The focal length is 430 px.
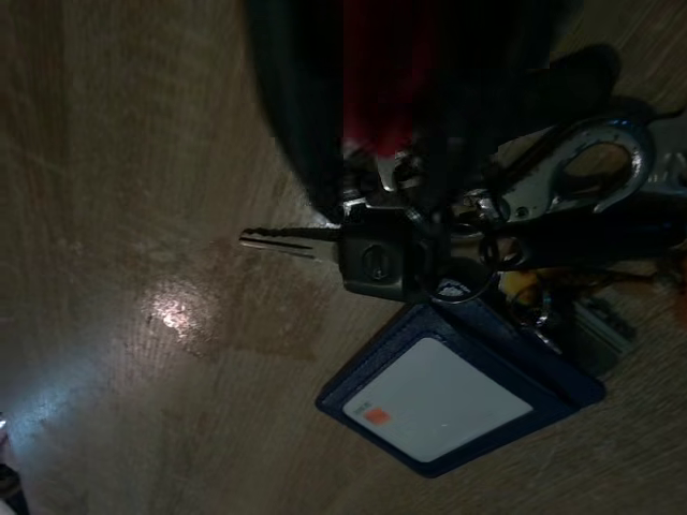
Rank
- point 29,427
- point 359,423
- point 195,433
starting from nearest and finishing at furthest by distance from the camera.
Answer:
point 359,423 < point 195,433 < point 29,427

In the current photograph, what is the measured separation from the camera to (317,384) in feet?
0.646

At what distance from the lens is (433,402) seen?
6.56 inches

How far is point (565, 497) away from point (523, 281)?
12.6cm

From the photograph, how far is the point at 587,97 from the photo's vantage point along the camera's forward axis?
0.100 metres

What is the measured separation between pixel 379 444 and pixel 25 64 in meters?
0.206

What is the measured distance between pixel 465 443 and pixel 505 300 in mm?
75

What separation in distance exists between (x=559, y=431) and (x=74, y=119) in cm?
22.1

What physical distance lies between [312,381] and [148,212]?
0.102 meters

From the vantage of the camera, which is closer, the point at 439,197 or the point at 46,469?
the point at 439,197

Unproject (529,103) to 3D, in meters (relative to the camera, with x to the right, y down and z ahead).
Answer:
(0.045, -0.040, 0.103)

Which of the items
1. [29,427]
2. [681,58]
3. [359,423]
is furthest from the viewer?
[29,427]

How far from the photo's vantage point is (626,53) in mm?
96

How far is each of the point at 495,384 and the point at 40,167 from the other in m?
0.199

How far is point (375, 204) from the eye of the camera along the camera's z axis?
0.401ft

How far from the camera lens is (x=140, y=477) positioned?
0.331 metres

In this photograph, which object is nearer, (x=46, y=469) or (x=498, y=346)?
(x=498, y=346)

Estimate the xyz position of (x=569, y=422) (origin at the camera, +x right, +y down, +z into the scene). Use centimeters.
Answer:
(8.8, 6.1, 16.5)

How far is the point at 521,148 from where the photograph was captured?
112 millimetres

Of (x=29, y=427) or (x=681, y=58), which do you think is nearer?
(x=681, y=58)

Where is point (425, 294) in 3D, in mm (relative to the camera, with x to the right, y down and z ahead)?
(26, 9, 136)

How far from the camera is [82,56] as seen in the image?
0.445 feet

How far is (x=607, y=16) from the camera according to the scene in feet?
0.307
